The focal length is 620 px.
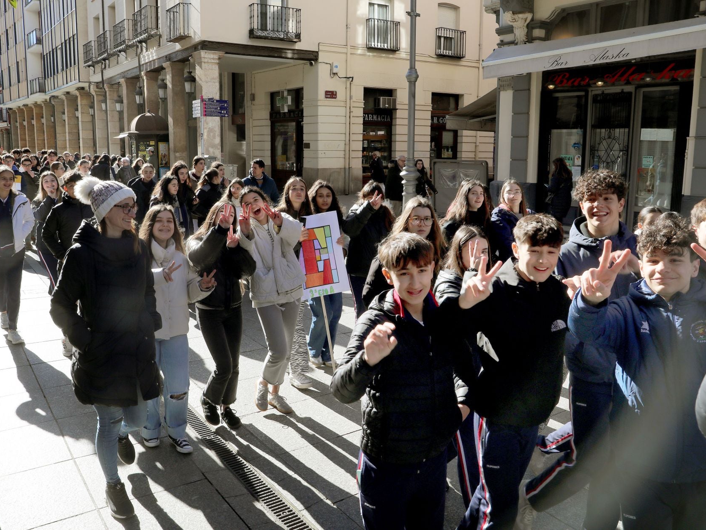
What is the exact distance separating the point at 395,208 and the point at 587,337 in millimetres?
15569

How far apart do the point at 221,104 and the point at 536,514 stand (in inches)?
695

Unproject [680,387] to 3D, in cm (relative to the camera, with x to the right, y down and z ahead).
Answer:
(135, 50, 255)

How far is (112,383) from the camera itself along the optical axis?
3718mm

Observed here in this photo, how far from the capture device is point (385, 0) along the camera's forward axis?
24154 mm

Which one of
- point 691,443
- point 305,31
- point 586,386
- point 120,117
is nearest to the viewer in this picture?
point 691,443

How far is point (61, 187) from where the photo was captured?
7.46m

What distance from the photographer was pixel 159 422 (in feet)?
15.3

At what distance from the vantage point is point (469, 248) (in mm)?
3820

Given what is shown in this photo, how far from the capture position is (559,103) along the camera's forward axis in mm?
13261

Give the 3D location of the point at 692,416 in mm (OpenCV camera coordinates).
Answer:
(1398, 620, 2557)

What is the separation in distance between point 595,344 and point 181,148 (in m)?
24.2

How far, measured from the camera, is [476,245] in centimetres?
384

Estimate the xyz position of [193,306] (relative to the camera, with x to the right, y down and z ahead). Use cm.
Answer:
(-232, 59, 903)

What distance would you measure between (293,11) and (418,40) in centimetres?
550

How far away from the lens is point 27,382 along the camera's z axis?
594cm

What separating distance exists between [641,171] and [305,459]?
33.6 feet

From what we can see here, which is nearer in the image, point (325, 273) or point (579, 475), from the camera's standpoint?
point (579, 475)

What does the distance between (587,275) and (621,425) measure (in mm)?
749

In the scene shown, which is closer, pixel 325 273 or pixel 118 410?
pixel 118 410

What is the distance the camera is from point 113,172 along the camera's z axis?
61.7ft

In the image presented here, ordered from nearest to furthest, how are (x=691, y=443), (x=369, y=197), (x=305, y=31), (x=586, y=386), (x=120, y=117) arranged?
(x=691, y=443) → (x=586, y=386) → (x=369, y=197) → (x=305, y=31) → (x=120, y=117)

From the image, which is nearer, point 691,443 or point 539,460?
point 691,443
